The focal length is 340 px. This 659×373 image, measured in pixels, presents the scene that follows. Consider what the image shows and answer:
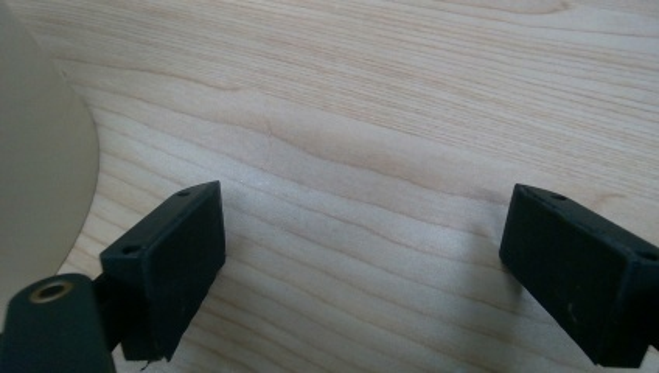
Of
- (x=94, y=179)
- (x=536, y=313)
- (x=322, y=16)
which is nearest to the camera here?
(x=536, y=313)

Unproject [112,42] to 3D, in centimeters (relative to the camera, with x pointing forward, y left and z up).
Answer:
(15.5, 10.0, 6.6)

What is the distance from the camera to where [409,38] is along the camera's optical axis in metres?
0.145

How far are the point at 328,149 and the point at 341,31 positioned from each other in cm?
5.7

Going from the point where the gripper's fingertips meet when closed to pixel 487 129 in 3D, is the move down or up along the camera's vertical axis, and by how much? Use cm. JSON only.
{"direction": "up", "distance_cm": 2.8}

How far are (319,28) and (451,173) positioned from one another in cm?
8.5

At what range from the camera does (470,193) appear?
0.121m

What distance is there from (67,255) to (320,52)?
0.407 ft

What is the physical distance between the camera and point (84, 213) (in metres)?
0.125

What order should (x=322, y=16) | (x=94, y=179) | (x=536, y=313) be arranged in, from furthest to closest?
(x=322, y=16) → (x=94, y=179) → (x=536, y=313)

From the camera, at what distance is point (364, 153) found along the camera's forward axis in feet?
0.422

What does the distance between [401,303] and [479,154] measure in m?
0.062

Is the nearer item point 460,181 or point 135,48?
point 460,181

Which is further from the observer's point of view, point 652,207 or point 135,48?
point 135,48

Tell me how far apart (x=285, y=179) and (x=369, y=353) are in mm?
66

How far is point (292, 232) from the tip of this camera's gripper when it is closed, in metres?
0.025

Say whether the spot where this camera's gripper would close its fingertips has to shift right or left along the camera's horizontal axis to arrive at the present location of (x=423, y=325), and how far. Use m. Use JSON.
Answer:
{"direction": "right", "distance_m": 0.021}

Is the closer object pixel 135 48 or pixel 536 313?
pixel 536 313

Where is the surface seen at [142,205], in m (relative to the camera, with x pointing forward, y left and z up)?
(0.127, 0.070, -0.007)

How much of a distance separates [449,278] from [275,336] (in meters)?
0.060

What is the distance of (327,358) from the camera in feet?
0.346

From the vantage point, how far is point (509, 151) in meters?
0.126

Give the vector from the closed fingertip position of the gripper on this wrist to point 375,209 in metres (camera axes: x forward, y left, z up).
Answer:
(0.009, -0.008, -0.002)

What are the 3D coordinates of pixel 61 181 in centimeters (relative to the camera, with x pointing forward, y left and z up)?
(11.3, 9.0, 0.2)

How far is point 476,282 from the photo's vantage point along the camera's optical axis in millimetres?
111

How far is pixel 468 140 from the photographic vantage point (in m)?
0.128

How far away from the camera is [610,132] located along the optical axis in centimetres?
12.5
